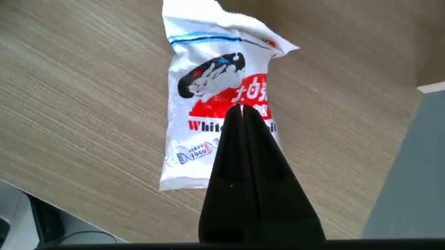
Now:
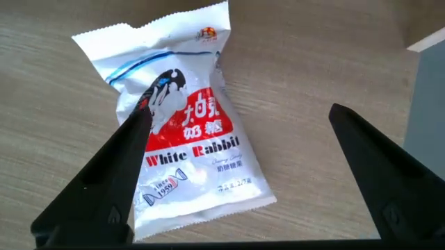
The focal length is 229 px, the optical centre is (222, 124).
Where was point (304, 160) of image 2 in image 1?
[315, 156]
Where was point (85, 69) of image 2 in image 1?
[143, 20]
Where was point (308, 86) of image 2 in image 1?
[335, 96]
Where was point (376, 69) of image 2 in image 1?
[389, 97]
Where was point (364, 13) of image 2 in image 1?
[394, 48]
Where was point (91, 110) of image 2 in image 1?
[140, 61]
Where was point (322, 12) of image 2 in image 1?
[363, 37]
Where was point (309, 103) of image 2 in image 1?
[331, 110]
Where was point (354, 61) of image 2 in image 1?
[375, 86]
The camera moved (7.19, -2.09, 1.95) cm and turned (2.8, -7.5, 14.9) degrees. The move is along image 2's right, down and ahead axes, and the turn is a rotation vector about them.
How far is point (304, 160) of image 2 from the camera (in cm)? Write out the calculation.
Same point in image 1: (315, 156)
Lens distortion: small
Without the rotation = (315, 156) rotated by (-2.8, 7.5, -14.9) degrees = (360, 139)
Disparity in x = 360 - 304 = 56 px
Pixels from centre = 360 - 222 = 138 px
Depth = (focal length × move right - pixels from centre × move ahead) / disparity = (229 × 7.19 - 138 × 1.95) / 56 = (1646.51 - 269.1) / 56 = 1377.41 / 56 = 24.6 cm
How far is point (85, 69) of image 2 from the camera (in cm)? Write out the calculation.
Same point in image 1: (143, 20)
Lens distortion: small
Without the rotation = (143, 20) rotated by (-2.8, 7.5, -14.9) degrees = (155, 56)
Disparity in x = 155 - 85 = 70 px
Pixels from centre = 155 - 222 = -67 px
Depth = (focal length × move right - pixels from centre × move ahead) / disparity = (229 × 7.19 - (-67) × 1.95) / 70 = (1646.51 - (-130.65)) / 70 = 1777.16 / 70 = 25.4 cm
